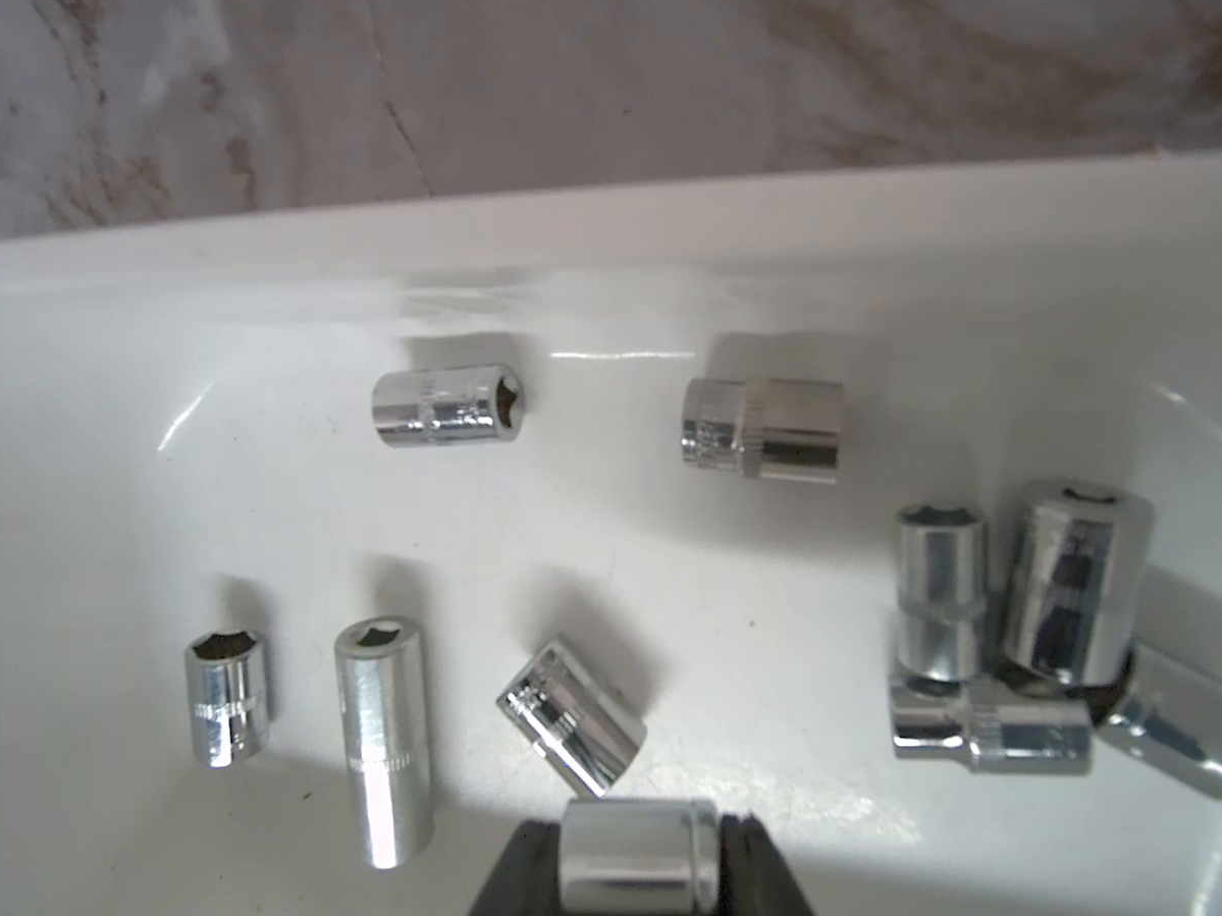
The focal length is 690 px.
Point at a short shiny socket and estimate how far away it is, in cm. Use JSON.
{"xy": [558, 703], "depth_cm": 13.4}
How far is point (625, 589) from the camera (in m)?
0.14
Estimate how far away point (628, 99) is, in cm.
11.9
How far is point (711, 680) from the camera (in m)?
0.14
